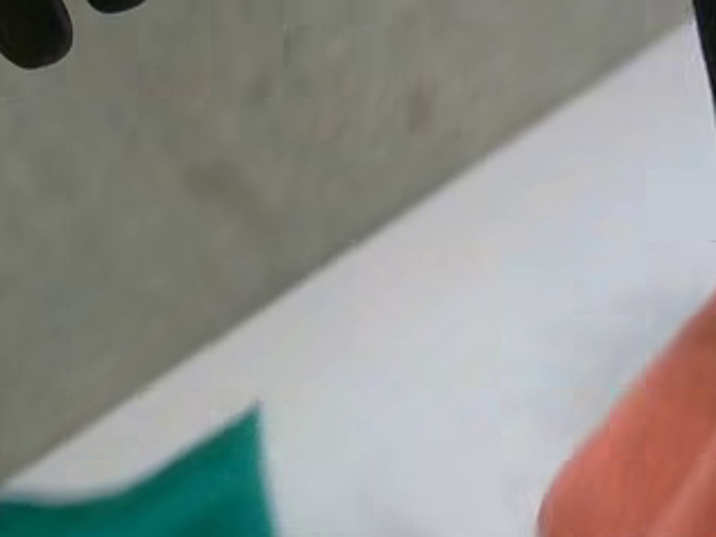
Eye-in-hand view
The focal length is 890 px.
the spot at pixel (207,359) distance to camera (cm) = 67.0
closer to viewer the spot at pixel (250,307) vs the spot at pixel (16,504) = spot at pixel (16,504)
the spot at pixel (16,504) ↔ the spot at pixel (304,449) distance (cm) = 16.8
the spot at pixel (642,71) depth (from camera) (cm) = 77.6
